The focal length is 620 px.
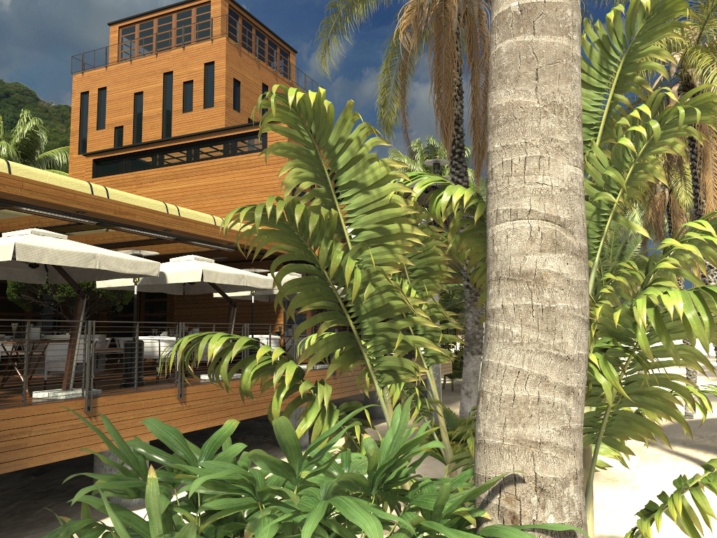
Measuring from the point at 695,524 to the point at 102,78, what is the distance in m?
34.8

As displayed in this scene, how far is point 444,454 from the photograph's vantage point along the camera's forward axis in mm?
6097

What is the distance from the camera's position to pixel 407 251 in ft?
13.0

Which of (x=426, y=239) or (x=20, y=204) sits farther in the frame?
(x=20, y=204)

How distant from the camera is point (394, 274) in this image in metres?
5.89

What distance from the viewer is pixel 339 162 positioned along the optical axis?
3723mm

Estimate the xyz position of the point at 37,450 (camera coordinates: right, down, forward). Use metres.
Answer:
(-3.76, 2.27, 7.28)

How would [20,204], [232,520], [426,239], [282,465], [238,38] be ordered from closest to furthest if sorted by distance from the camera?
[282,465] → [232,520] → [426,239] → [20,204] → [238,38]

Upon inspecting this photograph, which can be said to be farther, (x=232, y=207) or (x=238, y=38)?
(x=238, y=38)

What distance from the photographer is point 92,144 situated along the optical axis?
107ft

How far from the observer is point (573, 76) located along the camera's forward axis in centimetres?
250

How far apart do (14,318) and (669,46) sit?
58.2ft

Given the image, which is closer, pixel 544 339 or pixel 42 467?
pixel 544 339

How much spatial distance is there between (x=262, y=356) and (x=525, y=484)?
1.81 m

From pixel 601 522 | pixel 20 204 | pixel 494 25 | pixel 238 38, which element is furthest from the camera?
pixel 238 38

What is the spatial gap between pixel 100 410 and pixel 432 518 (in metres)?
7.01

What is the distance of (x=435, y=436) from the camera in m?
6.11

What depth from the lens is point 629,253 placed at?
20.2 meters

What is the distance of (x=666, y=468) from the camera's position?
1212cm

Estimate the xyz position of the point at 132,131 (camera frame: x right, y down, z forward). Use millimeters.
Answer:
(-11511, -6409, 31648)

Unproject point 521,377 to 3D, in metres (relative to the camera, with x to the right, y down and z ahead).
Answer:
(0.60, 0.45, 2.31)

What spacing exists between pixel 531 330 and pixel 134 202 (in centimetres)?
1229

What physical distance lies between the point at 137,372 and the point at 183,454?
22.0 feet
